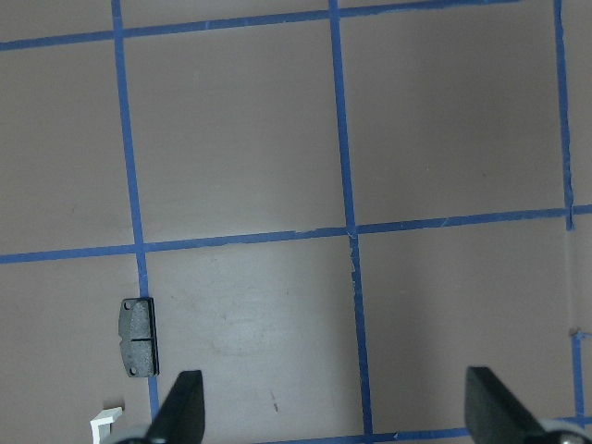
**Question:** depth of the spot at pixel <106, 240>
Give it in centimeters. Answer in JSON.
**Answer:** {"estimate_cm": 48.3}

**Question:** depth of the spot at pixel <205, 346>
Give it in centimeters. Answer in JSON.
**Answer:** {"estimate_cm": 48.6}

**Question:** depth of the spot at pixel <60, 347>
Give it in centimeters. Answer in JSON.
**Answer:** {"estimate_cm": 48.8}

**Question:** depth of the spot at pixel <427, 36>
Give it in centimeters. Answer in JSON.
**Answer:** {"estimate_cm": 46.9}

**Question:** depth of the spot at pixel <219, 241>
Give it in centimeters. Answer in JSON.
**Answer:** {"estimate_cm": 48.1}

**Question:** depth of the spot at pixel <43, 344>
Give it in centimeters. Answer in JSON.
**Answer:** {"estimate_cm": 48.8}

